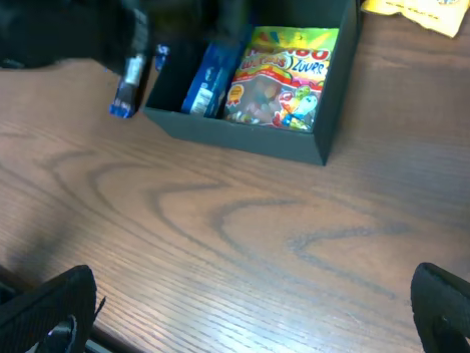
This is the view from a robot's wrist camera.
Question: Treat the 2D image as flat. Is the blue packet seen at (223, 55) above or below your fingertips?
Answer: above

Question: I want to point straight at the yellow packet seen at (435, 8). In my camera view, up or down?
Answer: up

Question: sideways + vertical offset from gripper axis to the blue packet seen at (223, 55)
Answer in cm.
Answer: left: 3.3, up: 3.4

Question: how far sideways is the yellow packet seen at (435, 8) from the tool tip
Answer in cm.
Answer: right: 20.2

